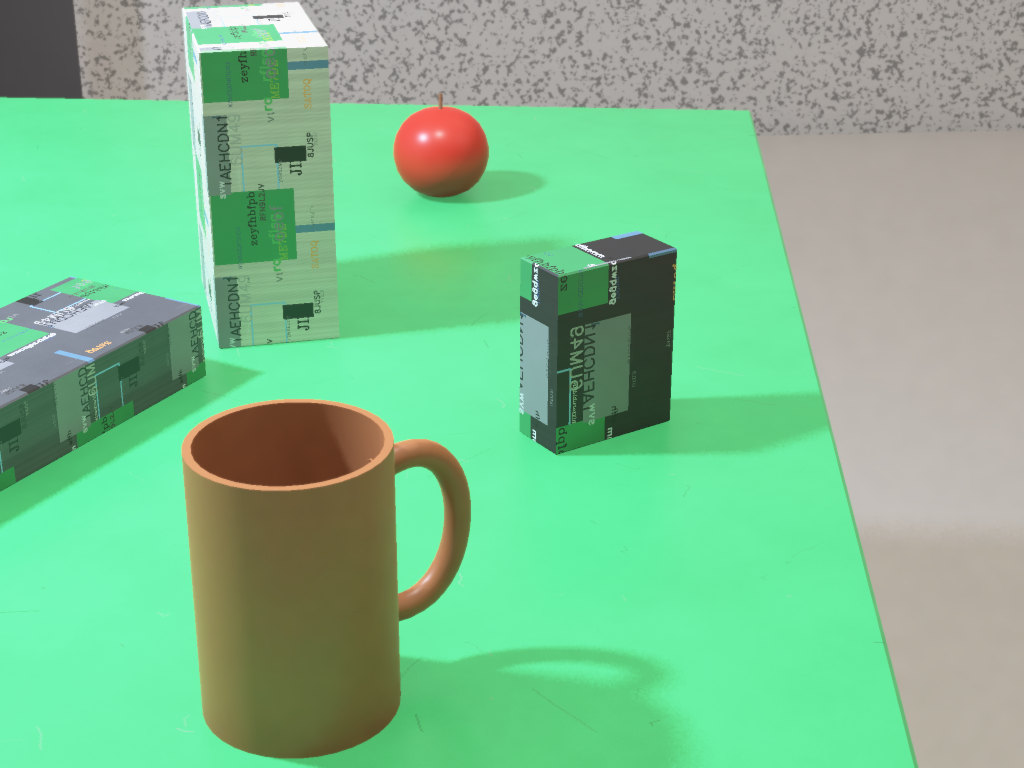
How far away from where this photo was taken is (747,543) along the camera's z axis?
729mm

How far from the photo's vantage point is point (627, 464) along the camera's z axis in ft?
2.609

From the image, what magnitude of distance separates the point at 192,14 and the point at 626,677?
465 millimetres

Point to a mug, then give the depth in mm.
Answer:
[306,571], 565 mm

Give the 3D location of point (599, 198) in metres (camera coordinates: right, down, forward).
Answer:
(0.057, -0.120, 1.148)

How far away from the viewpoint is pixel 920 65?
3635mm

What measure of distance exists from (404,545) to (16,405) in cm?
18.4

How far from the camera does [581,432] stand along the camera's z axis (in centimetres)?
80.7

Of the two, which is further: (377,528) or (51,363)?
(51,363)

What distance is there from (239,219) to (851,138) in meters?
2.914

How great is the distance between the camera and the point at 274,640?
574mm

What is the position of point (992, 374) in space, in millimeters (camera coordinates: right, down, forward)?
(689, -14, 2540)

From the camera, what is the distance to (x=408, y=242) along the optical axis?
3.505 ft

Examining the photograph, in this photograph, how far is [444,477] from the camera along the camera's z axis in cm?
62.4

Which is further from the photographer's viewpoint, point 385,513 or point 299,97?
point 299,97

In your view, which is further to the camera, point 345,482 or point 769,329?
point 769,329

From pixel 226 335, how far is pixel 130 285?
11.5 cm

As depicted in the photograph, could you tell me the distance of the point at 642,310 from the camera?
0.802 m
